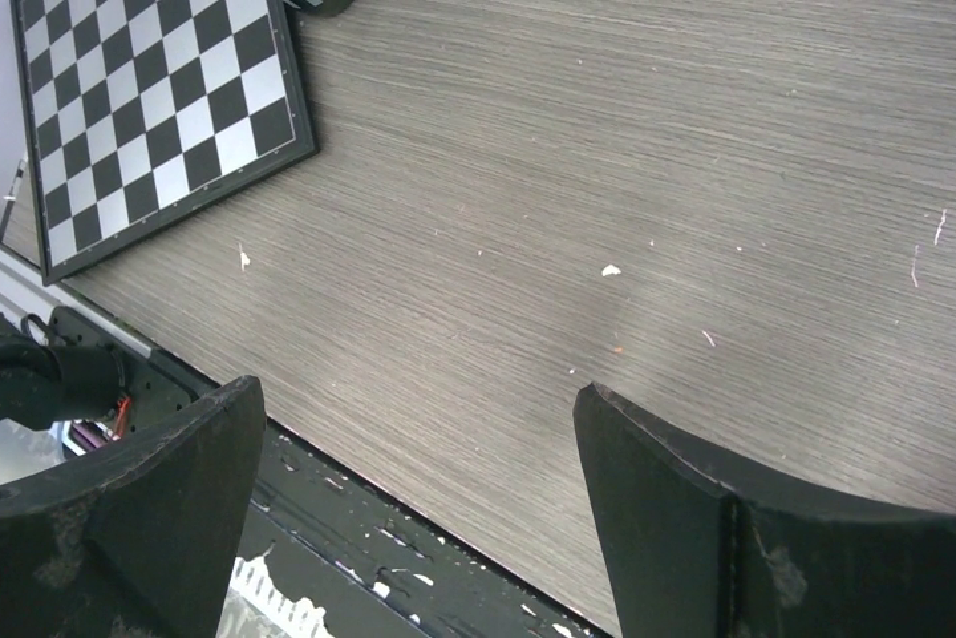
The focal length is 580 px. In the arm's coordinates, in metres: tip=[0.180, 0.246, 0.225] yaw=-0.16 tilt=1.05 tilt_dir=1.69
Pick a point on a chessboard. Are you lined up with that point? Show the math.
Chessboard: pixel (165, 105)
Going straight down, the gripper lands at: (579, 393)
Offset right in the picture ≈ -0.322 m
Offset up in the picture ≈ 0.237 m
Picture right, in the arm's axes = (cos(yaw), sin(yaw)) = (cos(-0.16), sin(-0.16)) = (0.987, -0.159)
Picture up, in the arm's axes = (-sin(yaw), cos(yaw)) = (0.159, 0.987)
Move = offset right × picture right + offset up × picture up = -0.322 × (0.987, -0.159) + 0.237 × (0.159, 0.987) = (-0.280, 0.285) m
New position = tip + move = (0.180, 0.246) + (-0.280, 0.285) = (-0.100, 0.531) m
Length of the move = √((-0.280)² + 0.285²) = 0.400 m
Lined up (within 0.02 m)? 0.400 ≥ 0.02, so no
